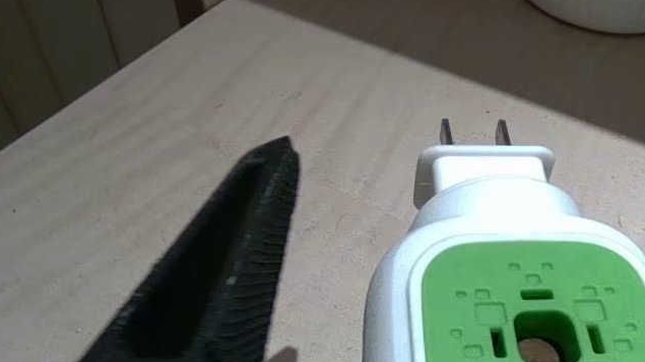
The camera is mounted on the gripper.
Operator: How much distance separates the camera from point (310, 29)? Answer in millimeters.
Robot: 292 mm.
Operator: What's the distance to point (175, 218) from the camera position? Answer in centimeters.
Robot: 21.7 cm.
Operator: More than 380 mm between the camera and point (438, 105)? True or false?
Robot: False.
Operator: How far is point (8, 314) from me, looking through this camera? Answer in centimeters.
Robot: 19.5 cm.
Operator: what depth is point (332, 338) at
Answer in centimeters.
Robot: 18.1 cm.
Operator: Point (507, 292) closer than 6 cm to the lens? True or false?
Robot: False.
